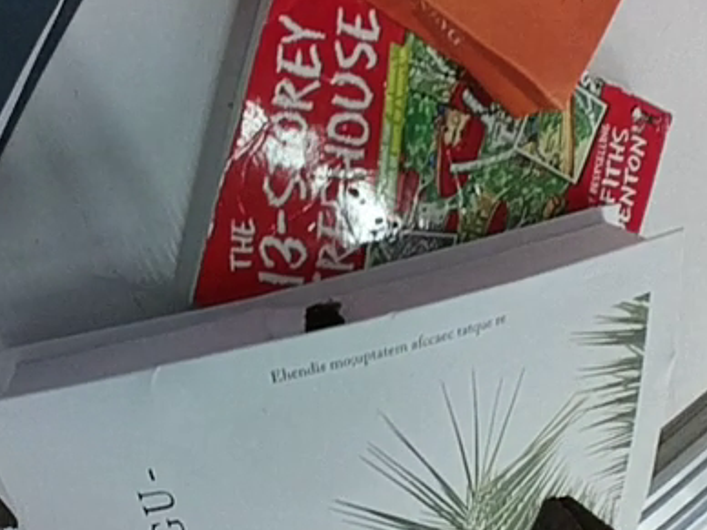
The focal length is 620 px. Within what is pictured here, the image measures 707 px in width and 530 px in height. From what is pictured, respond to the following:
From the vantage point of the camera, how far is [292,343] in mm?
194

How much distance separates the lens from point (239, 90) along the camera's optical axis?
211 millimetres

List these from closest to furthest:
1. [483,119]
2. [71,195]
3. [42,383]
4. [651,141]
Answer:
1. [42,383]
2. [71,195]
3. [483,119]
4. [651,141]

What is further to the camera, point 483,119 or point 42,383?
point 483,119

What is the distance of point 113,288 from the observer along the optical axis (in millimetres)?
224

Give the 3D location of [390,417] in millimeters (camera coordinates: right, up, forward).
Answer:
(14, -53, 213)

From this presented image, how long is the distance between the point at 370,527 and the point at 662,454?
23.0cm

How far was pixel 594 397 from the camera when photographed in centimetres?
24.3

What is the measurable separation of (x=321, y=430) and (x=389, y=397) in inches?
1.00

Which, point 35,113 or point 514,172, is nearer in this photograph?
point 35,113

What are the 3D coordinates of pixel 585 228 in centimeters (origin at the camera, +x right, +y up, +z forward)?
(10.1, 1.5, 25.7)

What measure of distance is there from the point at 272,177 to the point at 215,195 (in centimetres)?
2.1

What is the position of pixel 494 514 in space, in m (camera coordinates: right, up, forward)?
(0.062, -0.107, 0.249)

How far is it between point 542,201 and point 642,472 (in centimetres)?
14.5

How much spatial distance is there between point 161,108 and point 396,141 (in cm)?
8.8

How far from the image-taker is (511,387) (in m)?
0.225

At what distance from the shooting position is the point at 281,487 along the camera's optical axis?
8.27 inches

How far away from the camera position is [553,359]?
227 millimetres

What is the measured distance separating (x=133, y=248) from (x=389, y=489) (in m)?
0.132

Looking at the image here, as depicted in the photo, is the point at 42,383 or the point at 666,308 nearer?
the point at 42,383

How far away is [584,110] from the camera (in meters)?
0.253

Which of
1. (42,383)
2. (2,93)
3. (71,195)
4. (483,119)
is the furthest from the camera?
(483,119)

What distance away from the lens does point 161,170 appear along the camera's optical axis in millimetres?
219
